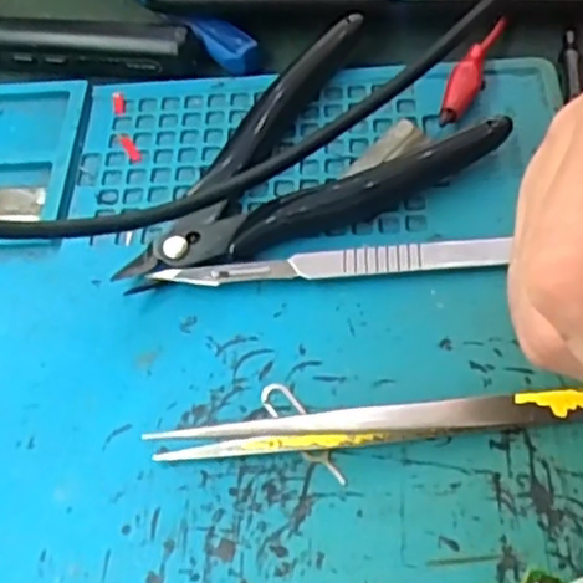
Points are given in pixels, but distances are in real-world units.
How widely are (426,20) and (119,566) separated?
0.203 m

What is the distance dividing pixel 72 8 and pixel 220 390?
185 millimetres

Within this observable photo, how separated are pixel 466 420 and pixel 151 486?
0.080 m

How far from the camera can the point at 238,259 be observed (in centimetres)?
23.4

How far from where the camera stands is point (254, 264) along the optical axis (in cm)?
23.1

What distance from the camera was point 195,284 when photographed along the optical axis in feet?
0.759

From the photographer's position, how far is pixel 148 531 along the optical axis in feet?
0.654

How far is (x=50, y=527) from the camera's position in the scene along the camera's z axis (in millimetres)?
202

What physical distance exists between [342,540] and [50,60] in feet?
0.638

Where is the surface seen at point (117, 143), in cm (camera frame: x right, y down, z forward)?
(-5.8, -4.9, 27.0)

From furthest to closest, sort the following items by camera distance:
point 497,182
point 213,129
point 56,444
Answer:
point 213,129 > point 497,182 > point 56,444

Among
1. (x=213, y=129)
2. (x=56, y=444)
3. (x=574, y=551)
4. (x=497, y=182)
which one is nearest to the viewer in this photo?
(x=574, y=551)

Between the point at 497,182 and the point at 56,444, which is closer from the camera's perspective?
the point at 56,444

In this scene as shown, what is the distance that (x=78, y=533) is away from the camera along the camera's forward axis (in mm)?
201

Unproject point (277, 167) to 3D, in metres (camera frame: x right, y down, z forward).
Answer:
(-0.004, -0.036, 0.230)

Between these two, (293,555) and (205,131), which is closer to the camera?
(293,555)

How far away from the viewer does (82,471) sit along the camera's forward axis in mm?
209

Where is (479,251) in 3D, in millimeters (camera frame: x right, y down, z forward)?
(53, -11, 225)

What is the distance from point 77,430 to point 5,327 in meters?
0.042

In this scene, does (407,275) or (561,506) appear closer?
(561,506)

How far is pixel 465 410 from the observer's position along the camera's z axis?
19.9cm

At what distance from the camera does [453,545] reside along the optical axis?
18.9cm

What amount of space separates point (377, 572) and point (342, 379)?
0.050 meters
